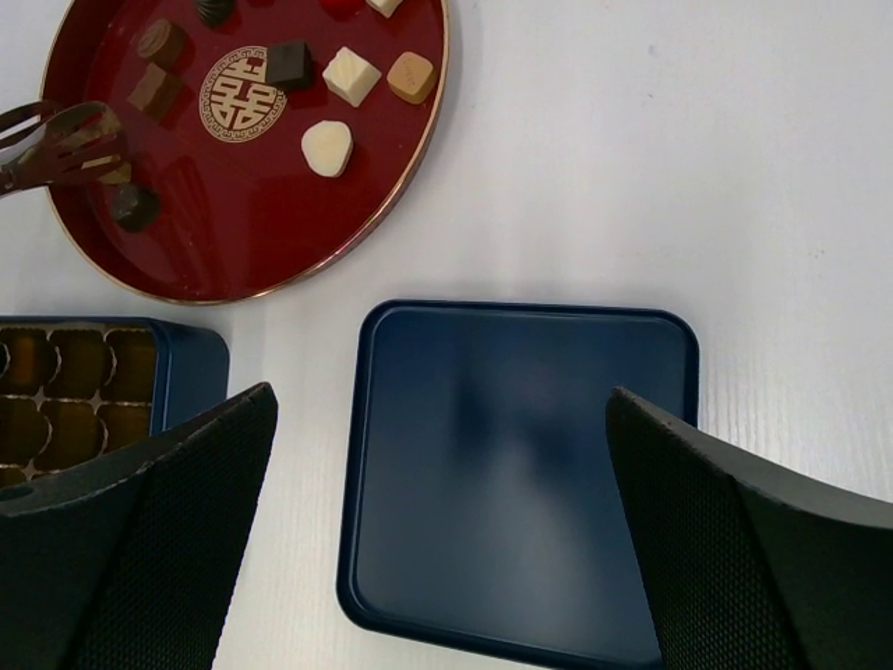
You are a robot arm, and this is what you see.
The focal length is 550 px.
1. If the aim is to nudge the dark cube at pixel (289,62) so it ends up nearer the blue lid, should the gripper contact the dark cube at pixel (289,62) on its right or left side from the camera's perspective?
left
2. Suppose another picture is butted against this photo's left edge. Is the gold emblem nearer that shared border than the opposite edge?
yes
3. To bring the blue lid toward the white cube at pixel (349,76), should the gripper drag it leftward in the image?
yes
